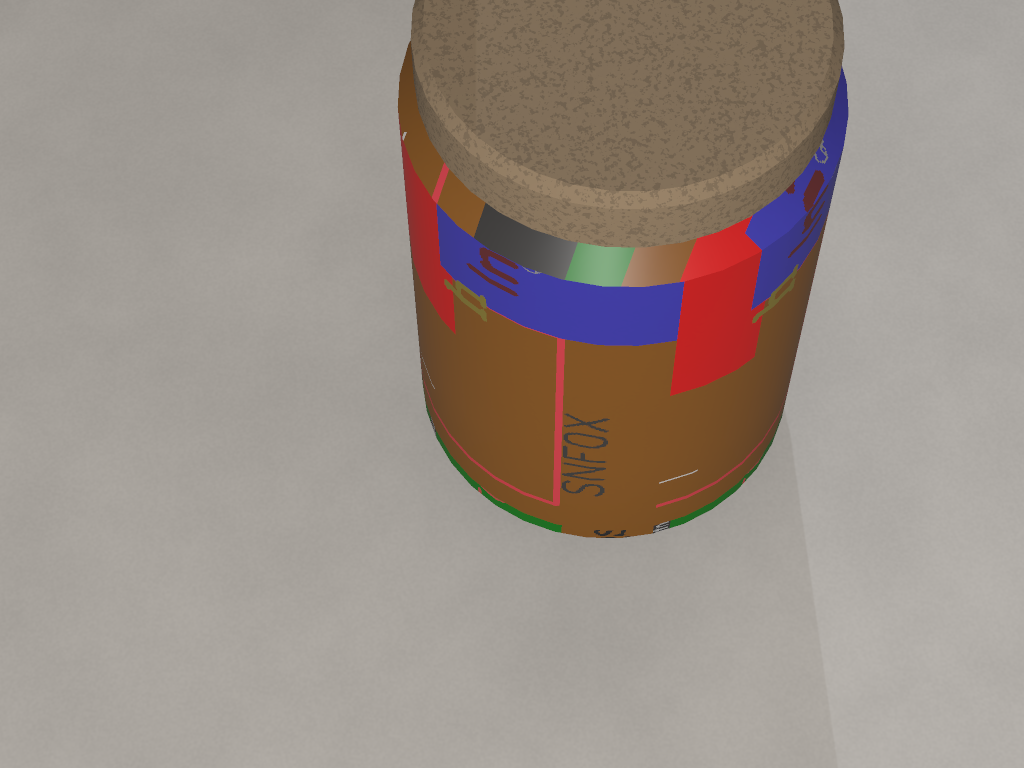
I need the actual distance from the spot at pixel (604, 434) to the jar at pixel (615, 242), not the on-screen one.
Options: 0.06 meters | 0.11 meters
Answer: 0.06 meters
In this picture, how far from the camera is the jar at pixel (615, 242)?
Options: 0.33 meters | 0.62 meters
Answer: 0.33 meters
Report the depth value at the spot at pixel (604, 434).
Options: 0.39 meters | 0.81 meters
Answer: 0.39 meters
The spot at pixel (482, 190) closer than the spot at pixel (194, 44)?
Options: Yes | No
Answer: Yes
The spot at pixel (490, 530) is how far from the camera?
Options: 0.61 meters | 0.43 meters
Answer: 0.43 meters
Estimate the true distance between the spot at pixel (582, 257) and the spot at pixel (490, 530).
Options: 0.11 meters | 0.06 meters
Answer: 0.11 meters
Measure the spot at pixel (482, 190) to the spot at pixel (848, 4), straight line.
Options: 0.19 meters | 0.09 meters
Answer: 0.19 meters
